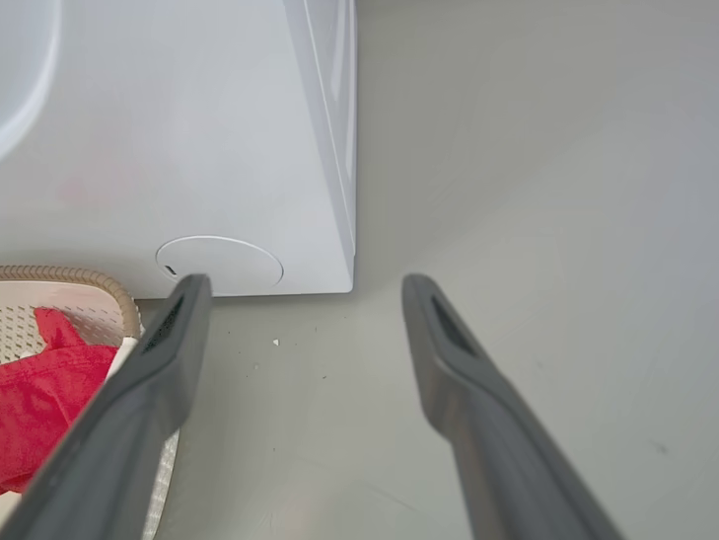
More than 790 mm between the camera and the surface at 18,460?
=> no
What's the camera's distance to the large white washing machine at 164,110? Tell me briefly.
=> Its depth is about 268 mm.
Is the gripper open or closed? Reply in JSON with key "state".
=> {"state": "open"}
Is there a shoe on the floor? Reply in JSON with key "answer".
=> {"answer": "no"}
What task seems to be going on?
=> doing laundry
depth of the surface at 393,415 relative to the surface at 310,152, how much more
Tell me briefly.
=> Roughly 135 mm farther from the camera.
